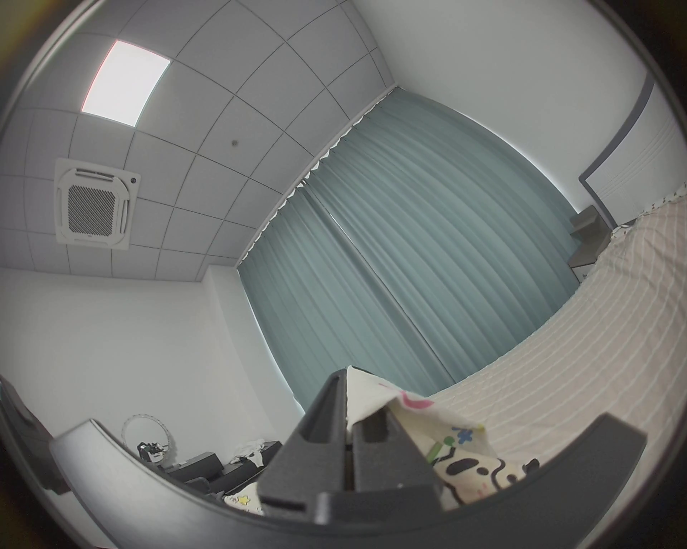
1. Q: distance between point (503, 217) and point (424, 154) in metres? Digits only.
0.88
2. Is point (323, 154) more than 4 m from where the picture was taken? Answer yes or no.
No.
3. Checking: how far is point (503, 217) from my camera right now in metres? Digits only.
1.12
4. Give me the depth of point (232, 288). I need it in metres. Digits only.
2.38
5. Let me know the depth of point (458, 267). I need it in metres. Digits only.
1.29
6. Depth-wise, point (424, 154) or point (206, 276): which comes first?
point (424, 154)
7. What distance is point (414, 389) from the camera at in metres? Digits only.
1.35
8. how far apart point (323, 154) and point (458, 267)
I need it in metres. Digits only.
1.89
